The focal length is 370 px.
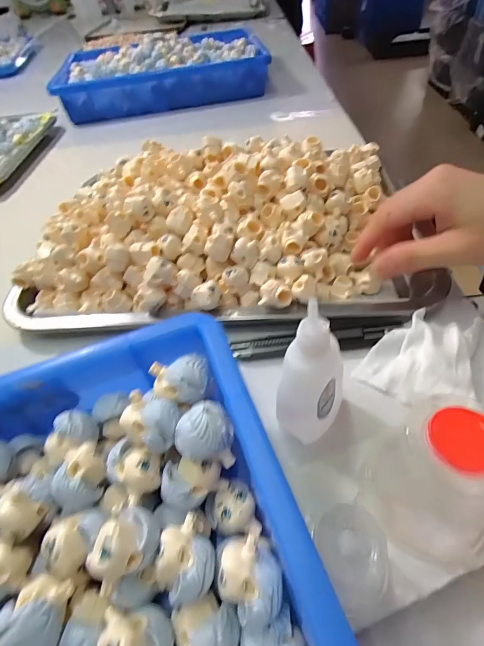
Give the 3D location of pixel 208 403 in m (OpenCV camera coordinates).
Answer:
(-0.015, 0.036, 0.170)

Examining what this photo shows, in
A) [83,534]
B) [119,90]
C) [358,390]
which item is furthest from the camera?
[119,90]

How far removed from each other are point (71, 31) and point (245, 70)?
113.5cm

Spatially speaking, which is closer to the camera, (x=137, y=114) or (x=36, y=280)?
(x=36, y=280)

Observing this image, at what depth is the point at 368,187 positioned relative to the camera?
1.066ft

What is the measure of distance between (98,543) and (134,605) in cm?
3.3

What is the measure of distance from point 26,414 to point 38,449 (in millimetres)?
22

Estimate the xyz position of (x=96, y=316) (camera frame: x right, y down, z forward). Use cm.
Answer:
(-11.1, -0.6, 28.0)

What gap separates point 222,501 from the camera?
6.96 inches

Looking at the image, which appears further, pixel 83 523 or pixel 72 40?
pixel 72 40

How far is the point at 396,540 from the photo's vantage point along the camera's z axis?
173 mm

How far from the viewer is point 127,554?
0.150m

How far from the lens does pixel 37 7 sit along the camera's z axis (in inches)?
52.15

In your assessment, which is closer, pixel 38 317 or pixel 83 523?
pixel 83 523

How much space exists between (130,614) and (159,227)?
0.245 meters

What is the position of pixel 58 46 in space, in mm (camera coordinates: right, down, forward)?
(-657, -992, 1281)

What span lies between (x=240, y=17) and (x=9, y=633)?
4.478 ft

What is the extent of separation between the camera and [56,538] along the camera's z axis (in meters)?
0.161

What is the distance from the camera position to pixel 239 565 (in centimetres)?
14.4

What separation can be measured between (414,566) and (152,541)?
115mm

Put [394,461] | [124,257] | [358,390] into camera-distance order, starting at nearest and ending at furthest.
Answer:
[394,461] → [358,390] → [124,257]

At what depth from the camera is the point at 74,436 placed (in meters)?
0.186

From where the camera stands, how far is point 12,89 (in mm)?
898
